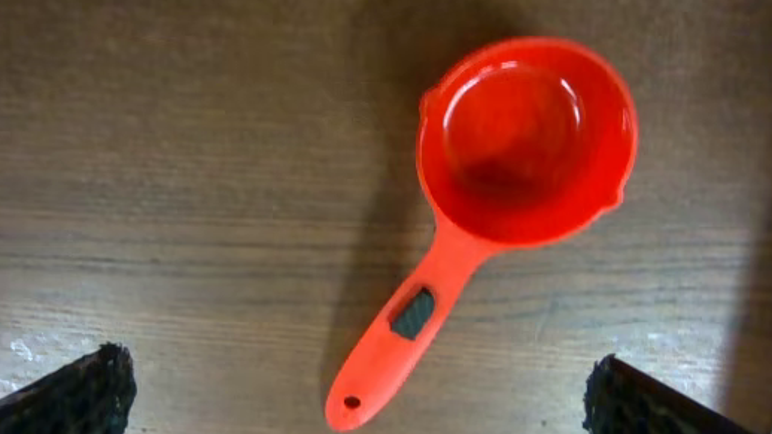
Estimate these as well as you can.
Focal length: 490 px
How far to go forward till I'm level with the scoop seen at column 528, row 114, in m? 0.08 m
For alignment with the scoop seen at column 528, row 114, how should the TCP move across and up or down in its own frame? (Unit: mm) right 50 mm, then up 33 mm
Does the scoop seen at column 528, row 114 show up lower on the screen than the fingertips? no
